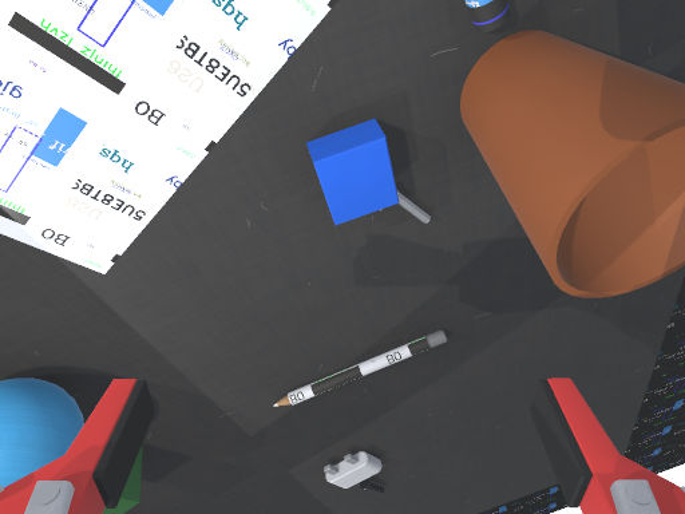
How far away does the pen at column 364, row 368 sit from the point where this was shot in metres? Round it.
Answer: 0.34 m
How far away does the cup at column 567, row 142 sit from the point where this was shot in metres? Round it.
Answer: 0.15 m
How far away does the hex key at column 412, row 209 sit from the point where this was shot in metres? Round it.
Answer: 0.26 m
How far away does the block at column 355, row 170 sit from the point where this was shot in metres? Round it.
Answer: 0.22 m
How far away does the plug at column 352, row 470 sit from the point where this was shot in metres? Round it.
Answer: 0.44 m
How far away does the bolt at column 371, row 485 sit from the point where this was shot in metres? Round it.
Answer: 0.49 m
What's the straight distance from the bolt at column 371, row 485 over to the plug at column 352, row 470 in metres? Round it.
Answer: 0.06 m
